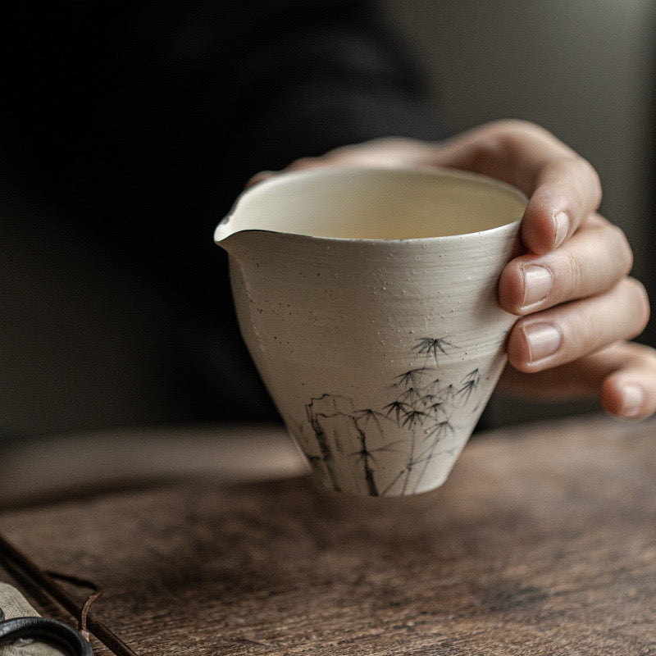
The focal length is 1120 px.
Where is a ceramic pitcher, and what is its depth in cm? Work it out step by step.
Position in the image: (375, 313)
Edge pixels: (357, 170), (394, 495)
Span in the image = √((394 - 357)² + (495 - 170)²) = 327 px
Physical span ≈ 9.3 cm
Distance from the camera = focal length × physical span / span in the image = 1120 × 9.3 / 327 = 31.9 cm
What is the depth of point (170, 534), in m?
0.372
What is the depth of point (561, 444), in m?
0.439
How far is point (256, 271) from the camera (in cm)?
30.9
